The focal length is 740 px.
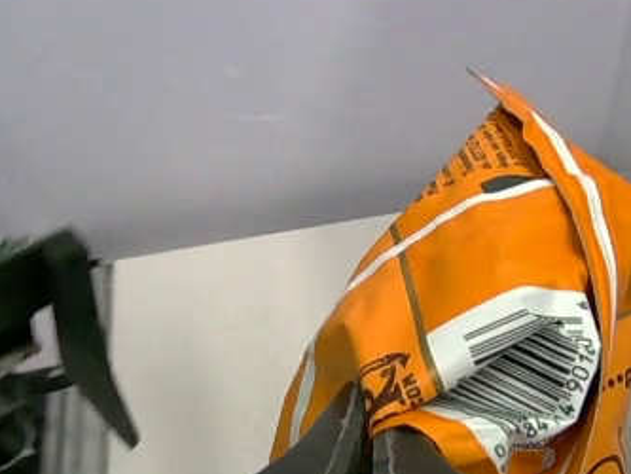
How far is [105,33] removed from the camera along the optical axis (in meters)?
0.850

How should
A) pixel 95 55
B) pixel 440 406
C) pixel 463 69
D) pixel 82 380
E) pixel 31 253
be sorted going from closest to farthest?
pixel 440 406 → pixel 31 253 → pixel 82 380 → pixel 95 55 → pixel 463 69

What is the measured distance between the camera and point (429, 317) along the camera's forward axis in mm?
132

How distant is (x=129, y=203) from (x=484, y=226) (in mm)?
888

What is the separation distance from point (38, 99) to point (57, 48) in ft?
0.219

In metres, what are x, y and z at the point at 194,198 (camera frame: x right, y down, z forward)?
(-0.154, -0.048, 0.997)

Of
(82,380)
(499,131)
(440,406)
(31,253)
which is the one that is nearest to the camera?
(440,406)

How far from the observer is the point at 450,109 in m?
0.978

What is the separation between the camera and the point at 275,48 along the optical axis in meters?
0.893

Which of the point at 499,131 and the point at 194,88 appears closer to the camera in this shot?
the point at 499,131

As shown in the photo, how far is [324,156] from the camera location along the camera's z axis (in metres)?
0.992

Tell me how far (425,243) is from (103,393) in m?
0.347

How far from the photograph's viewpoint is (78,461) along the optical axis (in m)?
0.755

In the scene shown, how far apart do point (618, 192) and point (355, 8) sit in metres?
0.774

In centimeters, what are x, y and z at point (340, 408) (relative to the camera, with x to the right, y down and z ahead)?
(0.4, 2.9, 12.4)

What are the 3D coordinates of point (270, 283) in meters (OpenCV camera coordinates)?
(-0.055, 0.059, 0.937)

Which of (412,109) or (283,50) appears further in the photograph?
(412,109)

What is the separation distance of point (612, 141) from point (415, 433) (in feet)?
3.268

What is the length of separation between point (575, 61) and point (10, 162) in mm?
709

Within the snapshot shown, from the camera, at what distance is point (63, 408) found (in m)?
0.811

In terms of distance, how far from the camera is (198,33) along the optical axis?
2.847ft

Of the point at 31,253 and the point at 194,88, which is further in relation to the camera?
the point at 194,88

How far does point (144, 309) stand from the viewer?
916 mm
